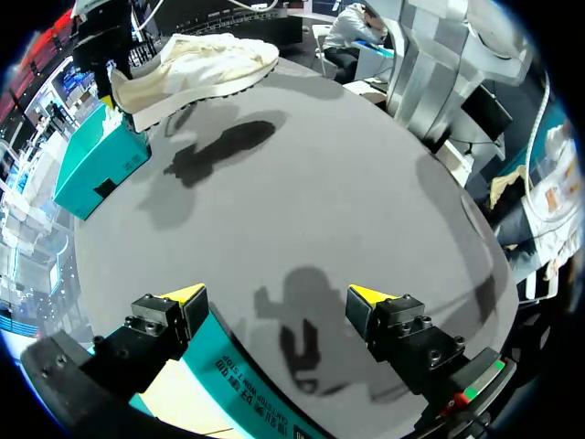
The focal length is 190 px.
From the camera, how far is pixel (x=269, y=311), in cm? 26.8 centimetres
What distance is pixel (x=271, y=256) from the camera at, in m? 0.301 metres
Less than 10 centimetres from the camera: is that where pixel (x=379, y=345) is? Yes
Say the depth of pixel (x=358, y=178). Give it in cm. 35.4 centimetres
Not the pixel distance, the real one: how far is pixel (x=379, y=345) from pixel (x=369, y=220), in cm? 27.8 centimetres
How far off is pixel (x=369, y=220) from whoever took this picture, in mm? 320 millimetres
